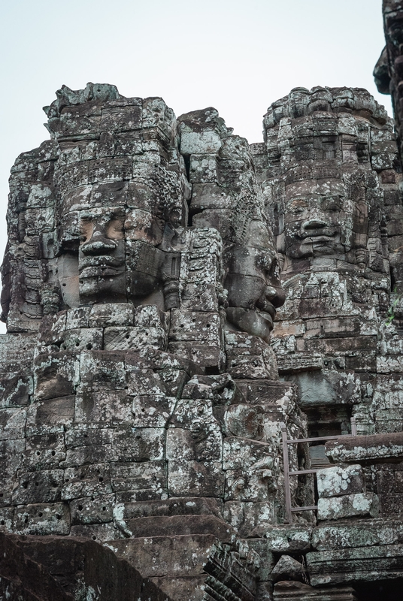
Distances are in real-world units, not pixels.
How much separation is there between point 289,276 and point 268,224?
806cm

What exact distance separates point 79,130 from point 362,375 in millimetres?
8252

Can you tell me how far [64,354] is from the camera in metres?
15.3

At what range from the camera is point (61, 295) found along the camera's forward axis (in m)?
17.0

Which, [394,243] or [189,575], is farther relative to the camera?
[394,243]

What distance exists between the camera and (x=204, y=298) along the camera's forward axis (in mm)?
16250

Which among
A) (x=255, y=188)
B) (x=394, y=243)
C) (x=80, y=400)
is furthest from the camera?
(x=394, y=243)

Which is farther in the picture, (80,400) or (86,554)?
(80,400)

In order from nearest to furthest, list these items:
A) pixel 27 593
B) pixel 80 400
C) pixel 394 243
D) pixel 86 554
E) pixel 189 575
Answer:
1. pixel 27 593
2. pixel 86 554
3. pixel 189 575
4. pixel 80 400
5. pixel 394 243

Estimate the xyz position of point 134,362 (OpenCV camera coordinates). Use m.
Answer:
(-0.83, 0.77, 15.05)

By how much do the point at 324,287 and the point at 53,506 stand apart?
41.0ft

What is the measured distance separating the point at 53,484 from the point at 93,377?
1.41 metres

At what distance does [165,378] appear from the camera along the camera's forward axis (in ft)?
49.1

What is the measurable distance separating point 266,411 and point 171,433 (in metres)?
1.74

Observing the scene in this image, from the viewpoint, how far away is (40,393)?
1527 centimetres

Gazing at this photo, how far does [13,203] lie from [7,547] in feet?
34.9

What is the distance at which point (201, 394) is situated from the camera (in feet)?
48.8

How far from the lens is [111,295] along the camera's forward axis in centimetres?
1612

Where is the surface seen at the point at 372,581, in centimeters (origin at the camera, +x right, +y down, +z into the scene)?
(175, 289, 1237)

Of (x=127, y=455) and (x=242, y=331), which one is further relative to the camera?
(x=242, y=331)

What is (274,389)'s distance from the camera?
1612 centimetres

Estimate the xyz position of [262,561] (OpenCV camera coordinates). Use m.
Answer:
(0.67, 2.90, 13.39)

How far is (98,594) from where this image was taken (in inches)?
372
